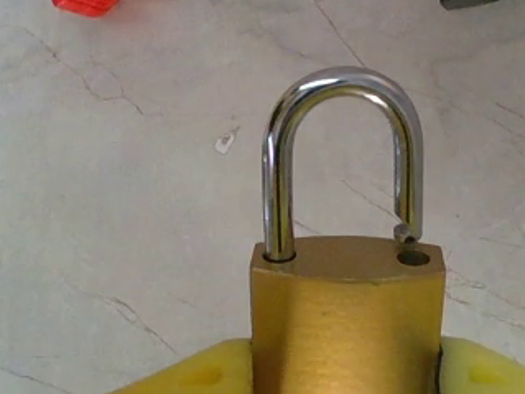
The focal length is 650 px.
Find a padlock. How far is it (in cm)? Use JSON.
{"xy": [344, 317], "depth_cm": 7.9}
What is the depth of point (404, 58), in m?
0.182
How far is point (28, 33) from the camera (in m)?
0.255
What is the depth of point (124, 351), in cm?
22.3
